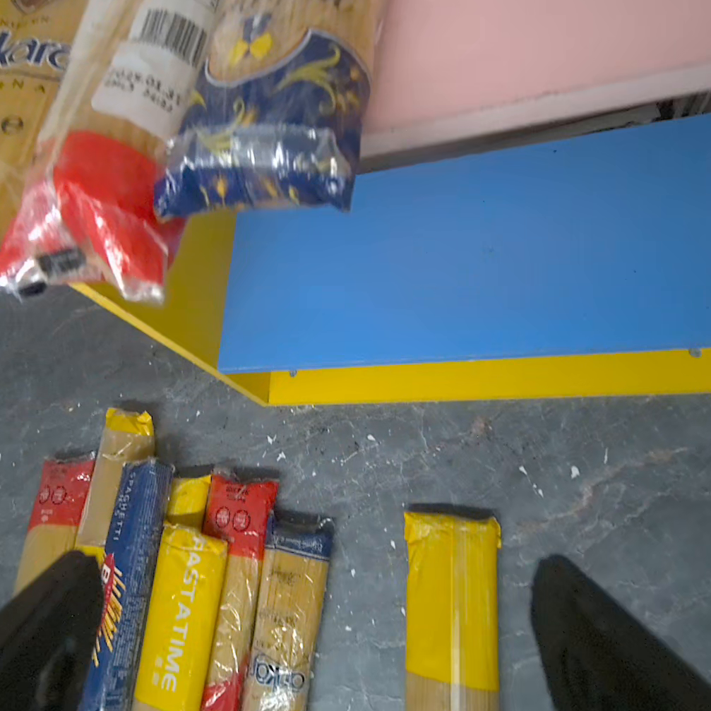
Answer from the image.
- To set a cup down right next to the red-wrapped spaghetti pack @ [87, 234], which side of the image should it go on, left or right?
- Left.
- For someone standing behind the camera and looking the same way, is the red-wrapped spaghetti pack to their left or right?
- Left.
